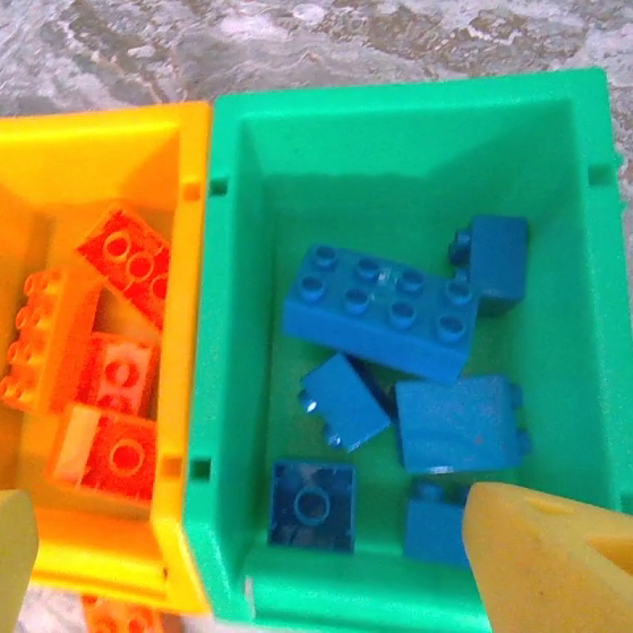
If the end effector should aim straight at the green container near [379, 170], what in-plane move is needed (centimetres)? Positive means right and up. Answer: [5.0, 3.9]
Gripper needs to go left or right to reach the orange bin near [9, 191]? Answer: left
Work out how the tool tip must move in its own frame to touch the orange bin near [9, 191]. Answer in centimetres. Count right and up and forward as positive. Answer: [-10.3, 2.6, 15.7]
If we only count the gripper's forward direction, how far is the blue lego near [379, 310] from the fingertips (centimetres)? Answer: 9.1
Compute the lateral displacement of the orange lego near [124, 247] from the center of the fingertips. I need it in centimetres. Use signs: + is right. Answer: -5.6
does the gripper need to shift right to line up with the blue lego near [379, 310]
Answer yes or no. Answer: Yes.
